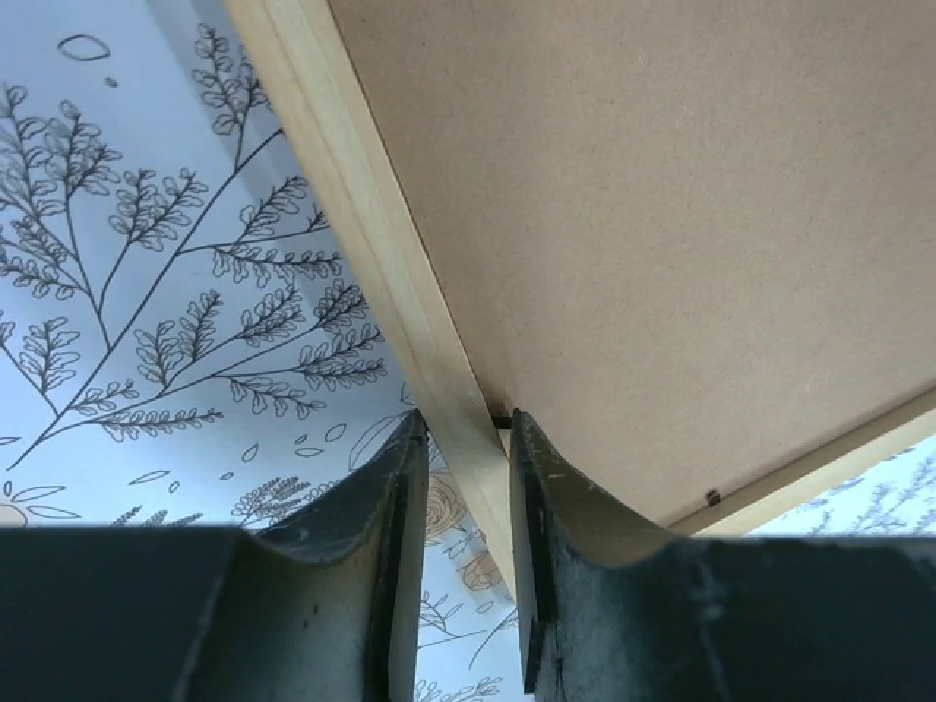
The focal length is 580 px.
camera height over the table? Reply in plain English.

The lens's height over the table is 12.3 cm.

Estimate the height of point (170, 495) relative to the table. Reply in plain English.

Measured up from the table, point (170, 495) is at 0.0 cm.

